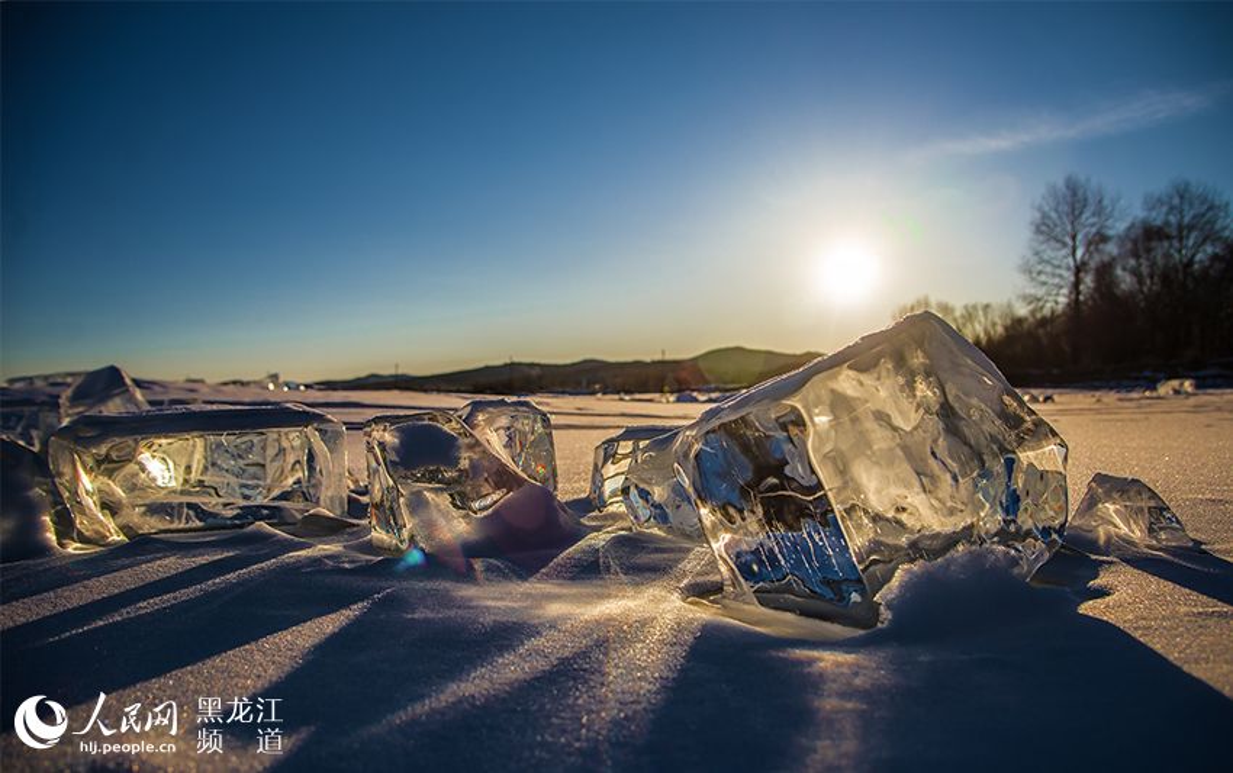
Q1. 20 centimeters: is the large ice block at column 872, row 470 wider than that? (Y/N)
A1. Y

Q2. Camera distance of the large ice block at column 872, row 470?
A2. 106.9 centimeters

